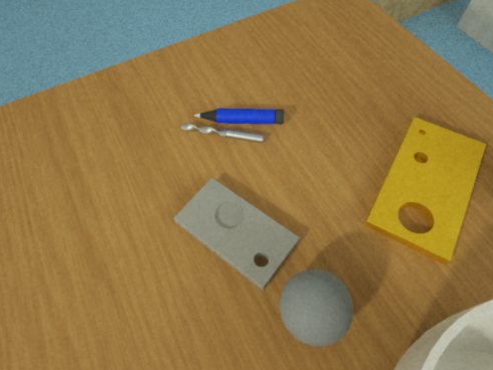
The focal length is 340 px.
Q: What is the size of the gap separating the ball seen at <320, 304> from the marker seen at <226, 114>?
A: ~18 centimeters
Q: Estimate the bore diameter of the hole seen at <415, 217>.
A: ~3 centimeters
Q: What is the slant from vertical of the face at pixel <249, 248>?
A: ~90°
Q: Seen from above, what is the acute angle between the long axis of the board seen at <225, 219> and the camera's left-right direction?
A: ~38°
